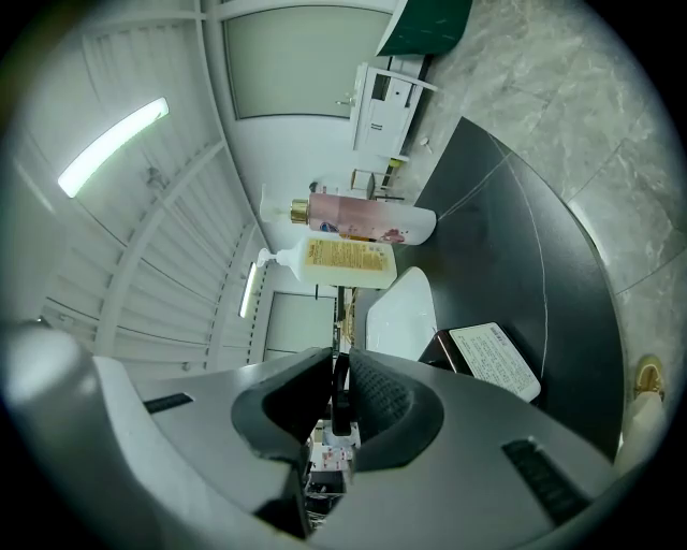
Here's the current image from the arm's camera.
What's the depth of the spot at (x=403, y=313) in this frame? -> ~0.33m.
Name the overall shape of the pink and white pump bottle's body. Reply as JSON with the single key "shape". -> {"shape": "cylinder"}
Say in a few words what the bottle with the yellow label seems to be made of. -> translucent plastic
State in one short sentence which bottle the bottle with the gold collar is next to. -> The bottle with the gold collar is next to the pump bottle with the yellow label.
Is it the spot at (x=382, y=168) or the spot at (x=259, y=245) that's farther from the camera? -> The spot at (x=259, y=245).
